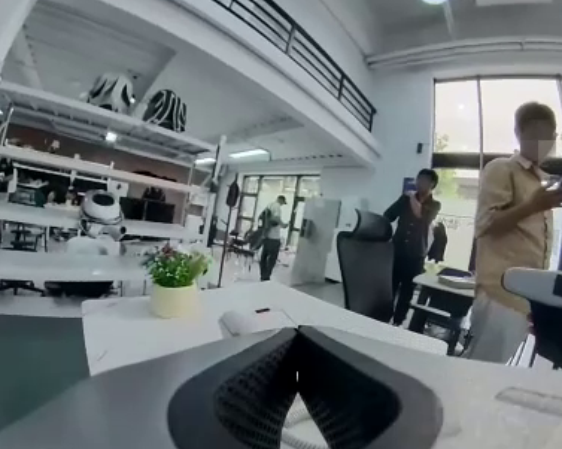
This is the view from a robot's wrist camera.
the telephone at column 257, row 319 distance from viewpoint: 43.7 cm
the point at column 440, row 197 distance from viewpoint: 341.5 cm
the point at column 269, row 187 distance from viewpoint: 592.7 cm
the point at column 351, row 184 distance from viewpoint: 431.7 cm
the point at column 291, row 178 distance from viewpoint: 554.1 cm
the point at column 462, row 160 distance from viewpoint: 313.0 cm
